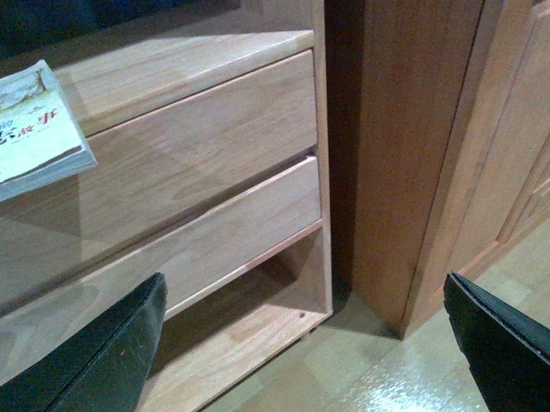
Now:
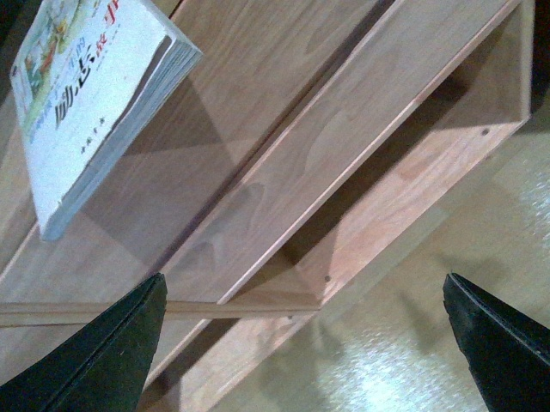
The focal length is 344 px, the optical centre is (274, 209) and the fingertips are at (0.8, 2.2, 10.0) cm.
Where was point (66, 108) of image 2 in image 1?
out of view
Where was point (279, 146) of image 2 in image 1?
[127, 260]
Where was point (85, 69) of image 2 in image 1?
[2, 139]
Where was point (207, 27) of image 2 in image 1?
[109, 153]
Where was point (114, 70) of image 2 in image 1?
[28, 149]
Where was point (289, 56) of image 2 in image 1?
[159, 195]
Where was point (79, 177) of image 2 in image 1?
out of view
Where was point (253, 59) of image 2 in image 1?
[132, 187]
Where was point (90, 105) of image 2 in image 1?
out of view
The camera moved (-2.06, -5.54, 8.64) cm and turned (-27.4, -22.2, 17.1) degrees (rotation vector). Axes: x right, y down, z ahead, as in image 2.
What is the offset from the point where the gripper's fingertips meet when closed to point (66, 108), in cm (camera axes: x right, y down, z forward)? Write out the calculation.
Match in image 1: out of view, so can't triangulate
Depth by eye ≈ 21.6 cm
Right of the camera ≈ -13.2 cm
Down from the camera ≈ -6.4 cm
From the fingertips = (right, down, depth) − fingertips = (-13.2, -6.4, 21.6) − (0.8, 2.2, 10.0) = (-14.0, -8.6, 11.6) cm
Between the fingers? no
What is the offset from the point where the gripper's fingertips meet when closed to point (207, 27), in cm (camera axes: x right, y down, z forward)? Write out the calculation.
Match in image 1: (109, 153)
Lens distortion: small, but the shift is too small to rely on once the turn is undone
Depth by eye ≈ 23.0 cm
Right of the camera ≈ -4.6 cm
Down from the camera ≈ -12.4 cm
From the fingertips = (right, down, depth) − fingertips = (-4.6, -12.4, 23.0) − (0.8, 2.2, 10.0) = (-5.4, -14.6, 13.0) cm
Between the fingers? no
